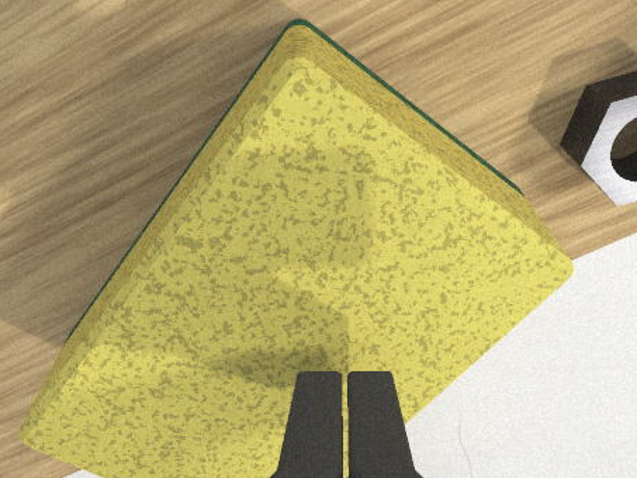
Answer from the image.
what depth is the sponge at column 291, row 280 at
It's 0.119 metres away.
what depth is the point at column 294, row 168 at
It's 0.108 metres away.
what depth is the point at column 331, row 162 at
It's 0.107 metres away.
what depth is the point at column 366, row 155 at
It's 0.107 metres away.
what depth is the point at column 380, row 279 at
It's 0.120 metres away.
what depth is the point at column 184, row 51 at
It's 0.134 metres away.
